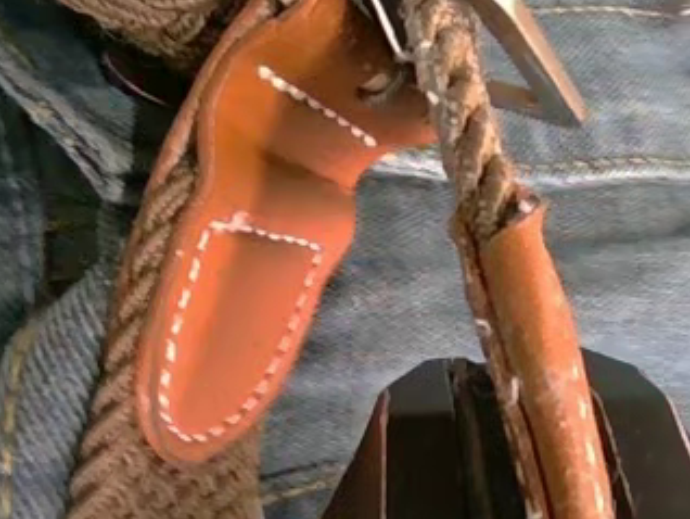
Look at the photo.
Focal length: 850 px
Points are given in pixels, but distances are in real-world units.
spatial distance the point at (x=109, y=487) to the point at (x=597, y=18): 14.4 centimetres
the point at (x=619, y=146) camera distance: 18.2 centimetres
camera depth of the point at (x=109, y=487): 10.9 centimetres
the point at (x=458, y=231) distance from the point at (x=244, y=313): 5.1 centimetres
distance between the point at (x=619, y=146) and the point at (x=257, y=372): 10.4 centimetres
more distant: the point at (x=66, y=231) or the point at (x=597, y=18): The point at (x=597, y=18)
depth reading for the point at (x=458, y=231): 6.9 centimetres
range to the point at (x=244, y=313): 11.5 centimetres
